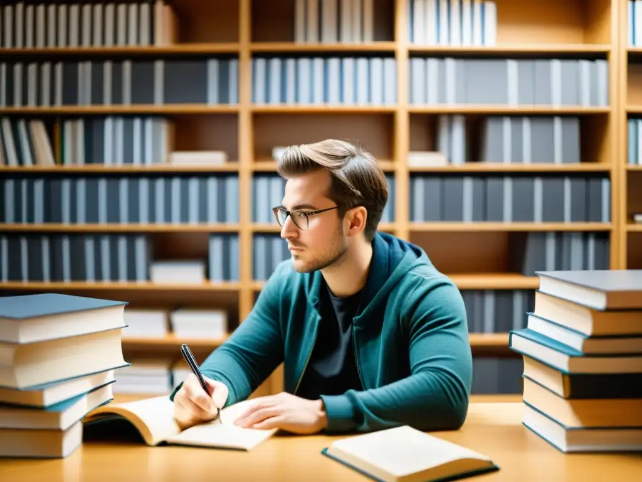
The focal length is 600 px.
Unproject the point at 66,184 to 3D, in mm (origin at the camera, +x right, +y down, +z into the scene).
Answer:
(-1239, -277, 2945)

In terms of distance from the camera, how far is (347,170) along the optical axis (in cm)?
144

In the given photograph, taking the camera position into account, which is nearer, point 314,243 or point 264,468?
point 264,468

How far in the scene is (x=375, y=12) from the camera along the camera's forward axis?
10.1ft

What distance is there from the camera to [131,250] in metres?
2.96

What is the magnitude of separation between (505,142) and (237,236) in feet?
4.50

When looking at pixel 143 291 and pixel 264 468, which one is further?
pixel 143 291

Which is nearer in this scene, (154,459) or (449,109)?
(154,459)

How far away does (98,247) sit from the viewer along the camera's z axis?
116 inches

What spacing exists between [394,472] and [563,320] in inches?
15.9

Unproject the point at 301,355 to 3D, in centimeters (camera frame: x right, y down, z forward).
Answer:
(-5, 29, 152)

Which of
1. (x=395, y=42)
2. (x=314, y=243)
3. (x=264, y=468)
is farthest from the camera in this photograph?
(x=395, y=42)

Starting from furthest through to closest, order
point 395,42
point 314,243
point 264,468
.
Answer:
point 395,42, point 314,243, point 264,468

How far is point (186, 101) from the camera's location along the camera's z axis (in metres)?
2.94

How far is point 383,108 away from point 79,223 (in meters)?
1.58

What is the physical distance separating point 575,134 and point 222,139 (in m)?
1.78

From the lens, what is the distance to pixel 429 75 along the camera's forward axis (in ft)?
9.49

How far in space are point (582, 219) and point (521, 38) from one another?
103 cm

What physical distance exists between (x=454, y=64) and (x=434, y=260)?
3.32 feet

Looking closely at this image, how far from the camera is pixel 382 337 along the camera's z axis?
1.38 m

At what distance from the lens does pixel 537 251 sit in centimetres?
294

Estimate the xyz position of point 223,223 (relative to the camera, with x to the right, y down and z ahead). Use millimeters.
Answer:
(-474, -84, 2936)

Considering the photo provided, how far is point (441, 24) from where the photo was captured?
2885 millimetres
